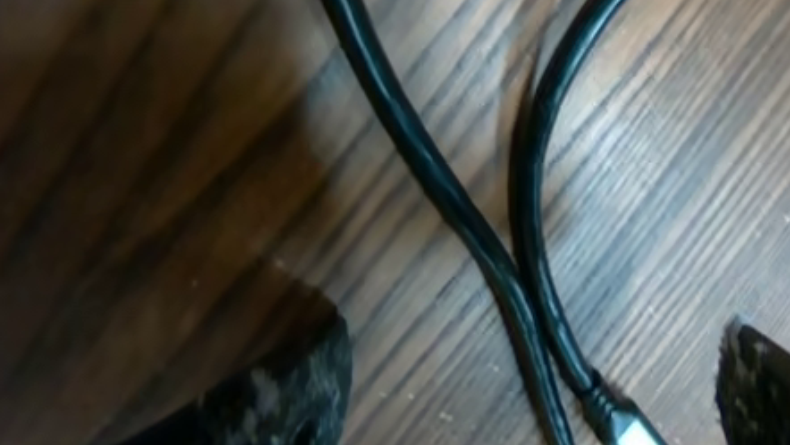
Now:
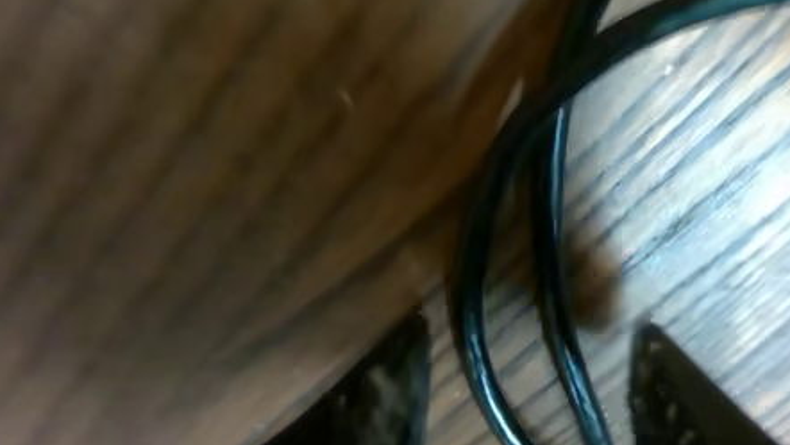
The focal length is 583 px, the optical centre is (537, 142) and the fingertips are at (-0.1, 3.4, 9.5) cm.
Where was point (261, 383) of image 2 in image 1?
[155, 301]
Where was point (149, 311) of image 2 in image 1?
out of view
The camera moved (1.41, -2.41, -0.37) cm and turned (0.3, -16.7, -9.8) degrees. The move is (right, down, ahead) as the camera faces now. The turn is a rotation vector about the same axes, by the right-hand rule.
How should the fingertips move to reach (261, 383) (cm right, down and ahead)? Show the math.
Match in image 1: (155, 301)
Lens distortion: small
Without the rotation = (155, 301) rotated by (-0.3, 16.7, 9.8) degrees = (345, 238)
Shift in y = 238 - 383 = -145 px
Pixels from centre = 238 - 142 = 96 px
Depth = (focal length * move down - pixels from centre * move ahead) / shift = (583 * (-2.41) - 96 * (-0.37)) / (-145) = (-1405.03 - (-35.52)) / (-145) = -1369.51 / (-145) = 9.4 cm
Right of the camera = (x - centre x) * depth / focal length = (261 - 537) * 9.4 / 583 = -4.5 cm
Down from the camera = (y - centre y) * depth / focal length = (383 - 142) * 9.4 / 583 = 3.9 cm
From the fingertips = (right, down, depth) - fingertips = (-4.5, 3.9, 9.4) - (-0.1, 3.4, 9.5) = (-4.4, 0.5, -0.1) cm
Between the fingers? maybe
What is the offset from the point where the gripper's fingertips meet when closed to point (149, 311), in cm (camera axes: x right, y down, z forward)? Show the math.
Match in image 1: out of view, so can't triangulate
Depth ≈ 8.8 cm
Right of the camera = (x - centre x) * depth / focal length = (149 - 537) * 8.8 / 583 = -5.9 cm
Down from the camera = (y - centre y) * depth / focal length = (311 - 142) * 8.8 / 583 = 2.6 cm
From the fingertips = (right, down, depth) - fingertips = (-5.9, 2.6, 8.8) - (-0.1, 3.4, 9.5) = (-5.8, -0.8, -0.7) cm
Between the fingers? no
